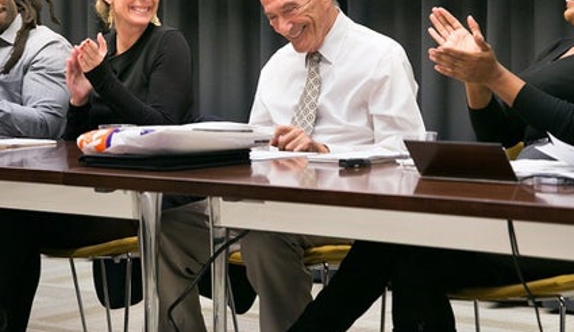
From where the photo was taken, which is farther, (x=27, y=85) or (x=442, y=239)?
(x=27, y=85)

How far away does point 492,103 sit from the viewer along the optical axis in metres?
2.66

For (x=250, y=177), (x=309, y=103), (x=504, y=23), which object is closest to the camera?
(x=250, y=177)

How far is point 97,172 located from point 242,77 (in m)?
2.85

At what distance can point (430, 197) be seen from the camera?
1723 millimetres

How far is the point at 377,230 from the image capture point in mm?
1856

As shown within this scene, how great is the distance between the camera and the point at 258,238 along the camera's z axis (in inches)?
99.9

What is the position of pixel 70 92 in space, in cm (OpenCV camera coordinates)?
(-52, -18, 309)

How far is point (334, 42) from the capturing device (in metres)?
2.97

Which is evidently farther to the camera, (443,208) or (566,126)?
(566,126)

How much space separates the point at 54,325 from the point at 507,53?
175 cm

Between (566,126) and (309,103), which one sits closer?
(566,126)

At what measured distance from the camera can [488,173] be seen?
1943 mm

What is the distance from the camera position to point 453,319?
2.25m

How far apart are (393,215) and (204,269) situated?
504 mm

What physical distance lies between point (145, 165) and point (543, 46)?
2402 mm

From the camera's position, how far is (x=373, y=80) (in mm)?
2901

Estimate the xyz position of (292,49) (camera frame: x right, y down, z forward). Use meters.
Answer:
(0.01, -0.28, 3.12)

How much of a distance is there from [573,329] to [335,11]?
4.96ft

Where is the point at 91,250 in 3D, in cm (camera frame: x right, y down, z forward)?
(-43, 19, 284)

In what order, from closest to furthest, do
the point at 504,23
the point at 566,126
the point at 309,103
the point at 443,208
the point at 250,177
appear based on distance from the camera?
the point at 443,208 < the point at 250,177 < the point at 566,126 < the point at 309,103 < the point at 504,23

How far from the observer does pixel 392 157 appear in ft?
7.54

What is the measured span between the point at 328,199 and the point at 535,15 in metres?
2.61
